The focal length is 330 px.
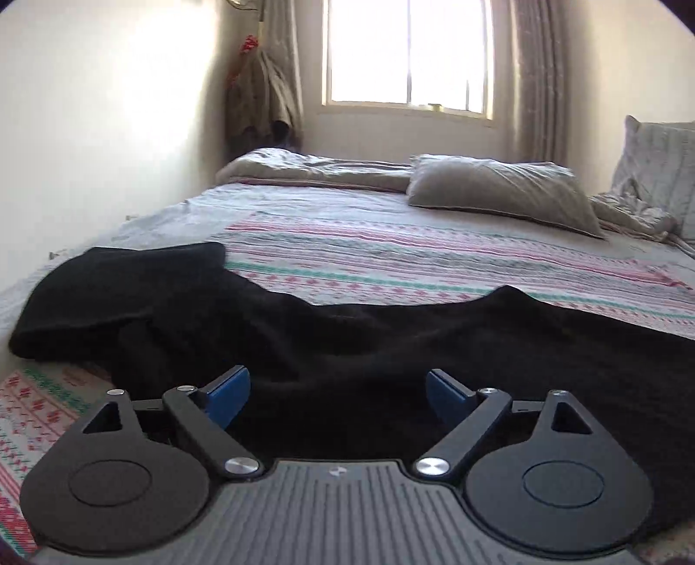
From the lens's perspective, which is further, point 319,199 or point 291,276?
point 319,199

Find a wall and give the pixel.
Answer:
(87, 131)

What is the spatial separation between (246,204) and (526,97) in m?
2.352

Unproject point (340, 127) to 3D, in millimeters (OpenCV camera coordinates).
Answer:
(1, -1342, 2288)

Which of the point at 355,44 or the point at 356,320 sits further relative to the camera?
the point at 355,44

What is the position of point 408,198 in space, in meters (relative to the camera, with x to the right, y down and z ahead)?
(0.203, -0.295, 0.910)

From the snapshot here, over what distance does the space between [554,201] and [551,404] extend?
964 millimetres

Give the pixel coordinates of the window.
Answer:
(408,57)

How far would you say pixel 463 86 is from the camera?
2.014 meters

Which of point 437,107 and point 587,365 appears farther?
point 437,107

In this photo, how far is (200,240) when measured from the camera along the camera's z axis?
59.2cm

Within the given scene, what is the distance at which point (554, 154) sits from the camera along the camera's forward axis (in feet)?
6.374

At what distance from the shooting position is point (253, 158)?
1254 mm

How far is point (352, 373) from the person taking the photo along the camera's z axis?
0.819ft

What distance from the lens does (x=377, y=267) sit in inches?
19.09

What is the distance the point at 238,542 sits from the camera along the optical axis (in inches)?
1.57

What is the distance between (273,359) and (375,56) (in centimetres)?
268.5

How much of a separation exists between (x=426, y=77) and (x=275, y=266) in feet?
7.967

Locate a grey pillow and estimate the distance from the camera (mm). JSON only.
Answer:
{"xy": [500, 196], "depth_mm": 823}

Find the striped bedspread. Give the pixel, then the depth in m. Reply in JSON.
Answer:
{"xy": [435, 261], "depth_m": 0.508}

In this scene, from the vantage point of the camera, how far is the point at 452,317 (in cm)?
32.8
